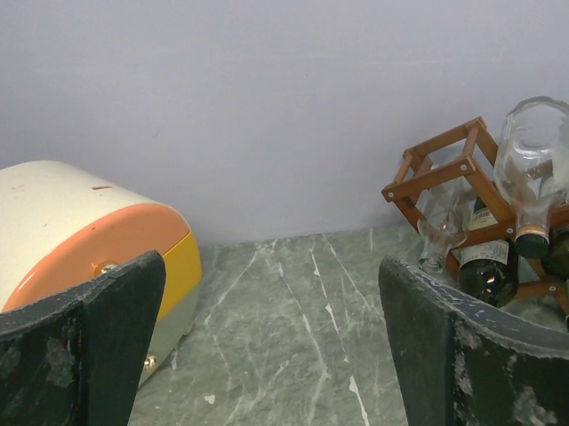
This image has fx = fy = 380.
Prompt: Quick one: depth of the point at 283,364?
Response: I'd say 19.8 inches.

Prompt: Distance of the point at 154,350 from camera < 40 inches? (Y/N)
Response: Y.

Prompt: What distance is the point at 74,308 from the camera at?
Response: The camera is 3.5 inches from the point at 74,308.

Prompt: What's the z-distance of the point at 490,374 from the camera?
Response: 2.7 inches.

Prompt: Can you tell how far the point at 140,265 is from the camera?
Response: Approximately 5.0 inches.

Prompt: Give me the depth of the point at 510,145.
Response: Its depth is about 18.6 inches.

